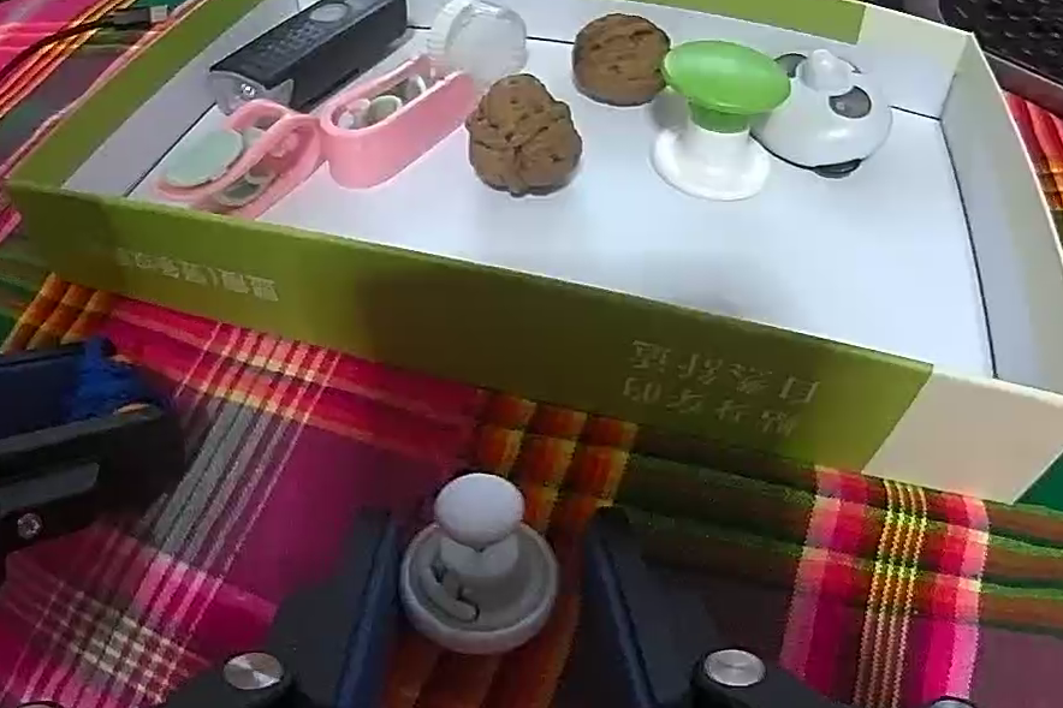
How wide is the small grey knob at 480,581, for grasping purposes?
2.5 centimeters
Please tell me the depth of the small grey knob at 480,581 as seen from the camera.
10.6 centimeters
